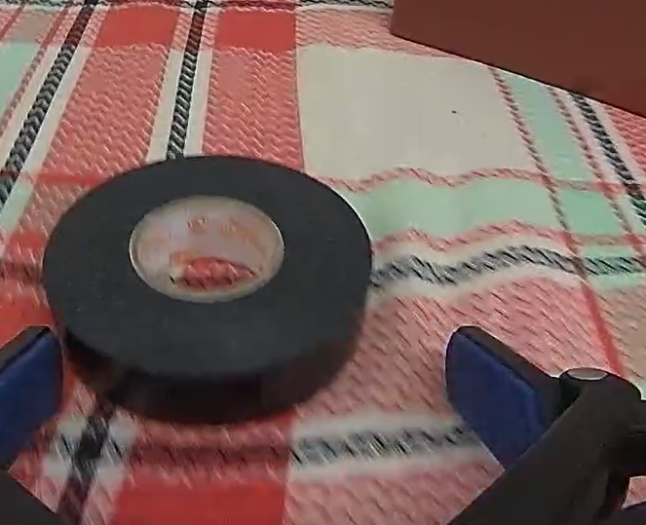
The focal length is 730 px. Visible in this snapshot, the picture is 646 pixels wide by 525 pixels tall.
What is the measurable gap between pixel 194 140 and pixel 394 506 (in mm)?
133

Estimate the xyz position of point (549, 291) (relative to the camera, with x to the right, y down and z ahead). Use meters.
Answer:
(0.059, 0.009, 0.183)

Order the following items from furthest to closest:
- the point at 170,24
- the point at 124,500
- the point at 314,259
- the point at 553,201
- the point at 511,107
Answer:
the point at 170,24 → the point at 511,107 → the point at 553,201 → the point at 314,259 → the point at 124,500

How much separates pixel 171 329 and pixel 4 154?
0.106m

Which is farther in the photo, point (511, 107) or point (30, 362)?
point (511, 107)

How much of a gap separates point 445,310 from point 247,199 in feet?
0.183

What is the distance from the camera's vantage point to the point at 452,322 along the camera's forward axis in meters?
0.174

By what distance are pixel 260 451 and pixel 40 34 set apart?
0.679 ft

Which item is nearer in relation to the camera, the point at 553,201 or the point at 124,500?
the point at 124,500

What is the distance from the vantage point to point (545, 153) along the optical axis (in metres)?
0.232

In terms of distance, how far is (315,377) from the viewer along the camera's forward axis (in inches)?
5.87

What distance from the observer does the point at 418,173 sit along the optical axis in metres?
0.217

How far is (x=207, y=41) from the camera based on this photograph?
0.885 ft

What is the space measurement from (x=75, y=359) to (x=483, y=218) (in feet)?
0.388

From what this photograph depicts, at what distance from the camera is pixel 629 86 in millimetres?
254

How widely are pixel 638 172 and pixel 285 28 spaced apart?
149mm

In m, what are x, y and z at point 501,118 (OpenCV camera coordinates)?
(0.063, -0.049, 0.246)

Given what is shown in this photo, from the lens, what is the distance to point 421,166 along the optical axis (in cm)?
22.1

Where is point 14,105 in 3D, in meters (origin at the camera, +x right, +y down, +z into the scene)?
(-0.106, -0.052, 0.228)

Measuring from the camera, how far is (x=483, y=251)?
193 millimetres

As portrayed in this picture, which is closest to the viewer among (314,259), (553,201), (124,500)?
(124,500)

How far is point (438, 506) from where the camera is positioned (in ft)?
0.446

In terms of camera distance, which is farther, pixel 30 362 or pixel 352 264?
pixel 352 264
